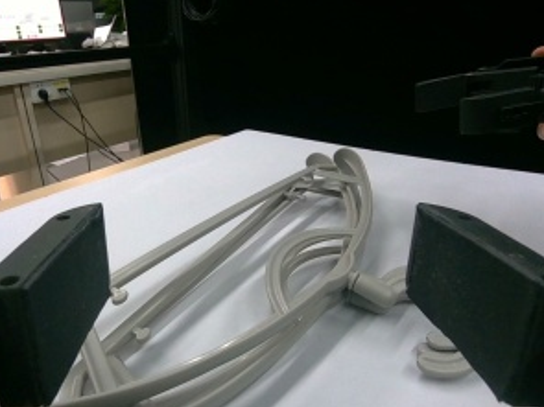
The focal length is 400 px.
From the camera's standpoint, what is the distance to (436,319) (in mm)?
97

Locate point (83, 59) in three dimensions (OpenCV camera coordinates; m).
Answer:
(-0.692, -0.530, 1.392)

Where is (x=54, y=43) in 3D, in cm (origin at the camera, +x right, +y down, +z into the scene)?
(-119.4, -88.2, 205.4)

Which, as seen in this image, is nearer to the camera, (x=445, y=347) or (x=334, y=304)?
(x=445, y=347)

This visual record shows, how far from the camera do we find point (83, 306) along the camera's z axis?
0.270 ft

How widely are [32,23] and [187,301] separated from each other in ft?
7.597

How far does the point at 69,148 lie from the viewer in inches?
59.15

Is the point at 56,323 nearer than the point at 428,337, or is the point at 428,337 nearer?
the point at 56,323

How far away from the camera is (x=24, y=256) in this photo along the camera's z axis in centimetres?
7.0

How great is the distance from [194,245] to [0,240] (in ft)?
0.656

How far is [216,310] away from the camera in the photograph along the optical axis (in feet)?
0.947

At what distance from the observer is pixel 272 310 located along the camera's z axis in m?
0.279

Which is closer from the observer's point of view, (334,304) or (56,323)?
(56,323)

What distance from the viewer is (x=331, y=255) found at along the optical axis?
35.0 cm

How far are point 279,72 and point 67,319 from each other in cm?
124.8

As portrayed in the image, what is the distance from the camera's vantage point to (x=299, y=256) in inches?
13.02

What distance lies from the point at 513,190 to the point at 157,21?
128.6cm
